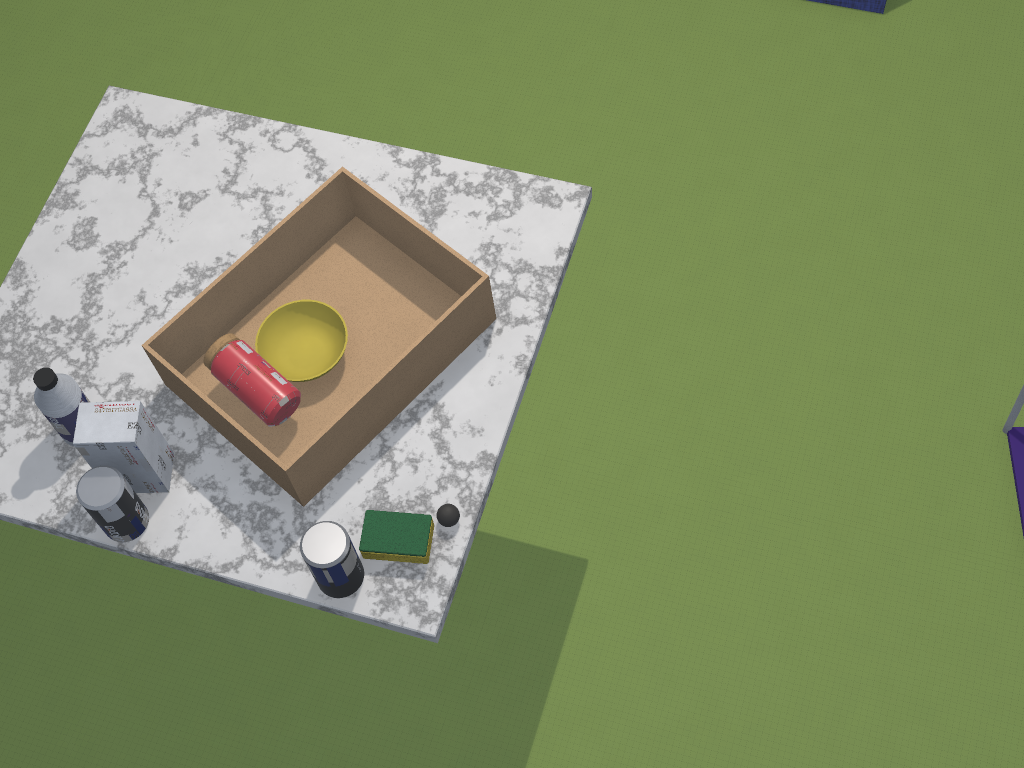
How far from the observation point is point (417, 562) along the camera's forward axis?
205.1 centimetres

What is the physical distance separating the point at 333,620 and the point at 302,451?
968mm

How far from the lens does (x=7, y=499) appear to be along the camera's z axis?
2.152 metres

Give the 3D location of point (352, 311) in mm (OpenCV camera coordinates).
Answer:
(-239, -109, 2251)

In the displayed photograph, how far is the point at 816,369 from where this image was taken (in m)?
3.081

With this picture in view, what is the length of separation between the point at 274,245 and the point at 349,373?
0.719 ft

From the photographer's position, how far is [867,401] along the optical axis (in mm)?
3038

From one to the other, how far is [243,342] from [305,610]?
0.928 m

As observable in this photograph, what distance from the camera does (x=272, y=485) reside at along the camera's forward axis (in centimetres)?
212.9

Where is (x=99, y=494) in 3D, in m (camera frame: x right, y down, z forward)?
(-0.552, 0.148, 2.007)

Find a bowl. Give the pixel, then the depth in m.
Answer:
[302,339], 2.230 m

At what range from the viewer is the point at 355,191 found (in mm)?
2252

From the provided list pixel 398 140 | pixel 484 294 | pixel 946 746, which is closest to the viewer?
pixel 484 294

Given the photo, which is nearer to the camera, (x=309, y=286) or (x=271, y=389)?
(x=271, y=389)

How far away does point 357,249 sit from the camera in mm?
2303

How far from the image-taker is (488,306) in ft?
7.158

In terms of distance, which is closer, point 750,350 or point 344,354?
point 344,354

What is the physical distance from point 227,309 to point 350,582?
475 millimetres

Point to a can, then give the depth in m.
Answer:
(332, 559), 1.936 m
